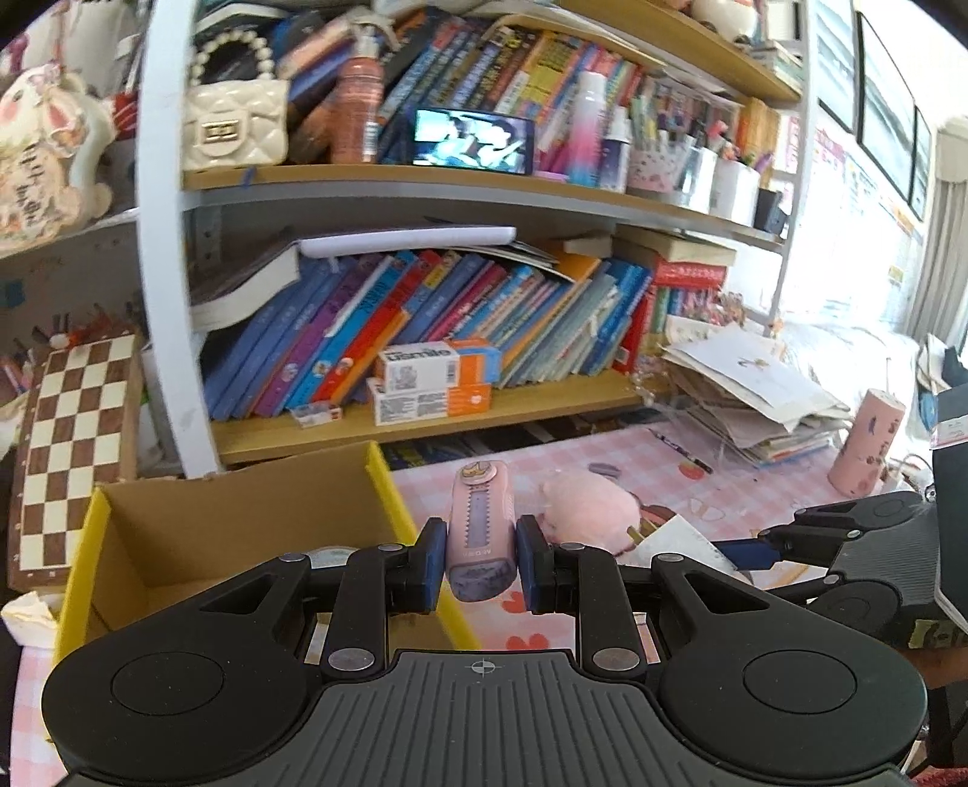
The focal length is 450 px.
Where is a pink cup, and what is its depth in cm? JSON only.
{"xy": [866, 448], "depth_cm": 49.0}
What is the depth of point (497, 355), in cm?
54.0
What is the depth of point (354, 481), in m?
0.35
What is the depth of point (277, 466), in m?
0.32
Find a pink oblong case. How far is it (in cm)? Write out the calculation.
Pixel: (483, 533)
Opposite edges: (448, 532), (514, 531)
Apparent size = sqrt((514 - 448)^2 + (532 - 531)^2) = 66 px
Physical size: about 1.9 cm
Depth = focal length * physical size / apparent size = 450 * 1.9 / 66 = 13.0 cm
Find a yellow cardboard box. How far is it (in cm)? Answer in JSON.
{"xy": [388, 485], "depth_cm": 30.2}
